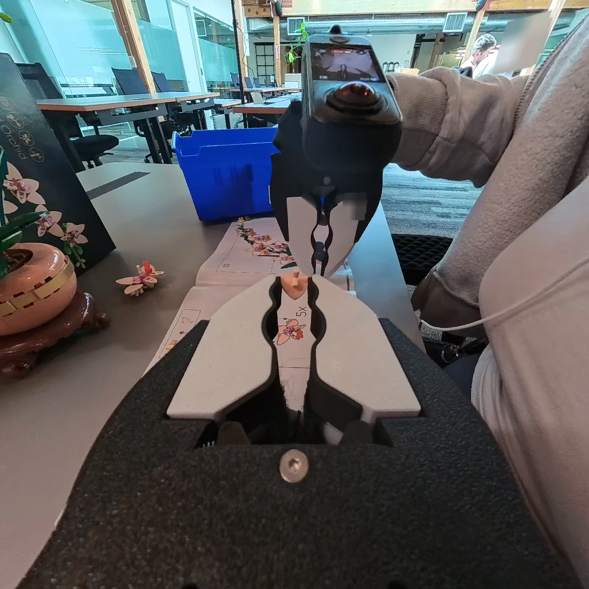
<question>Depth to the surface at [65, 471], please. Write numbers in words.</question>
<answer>one hundred forty-two millimetres</answer>
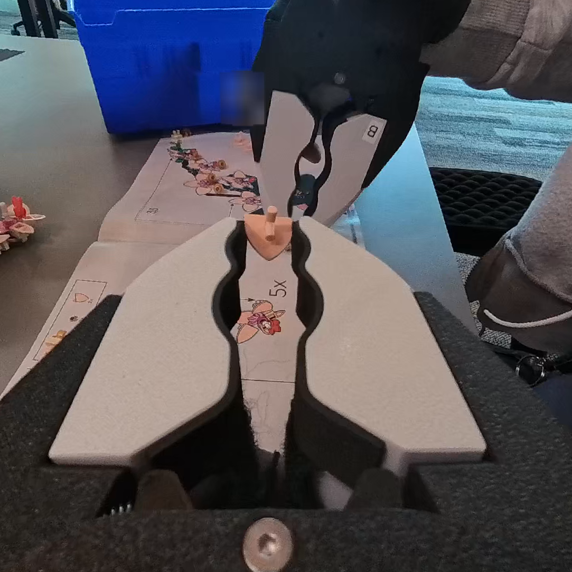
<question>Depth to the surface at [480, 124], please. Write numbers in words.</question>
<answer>two thousand three hundred sixty-four millimetres</answer>
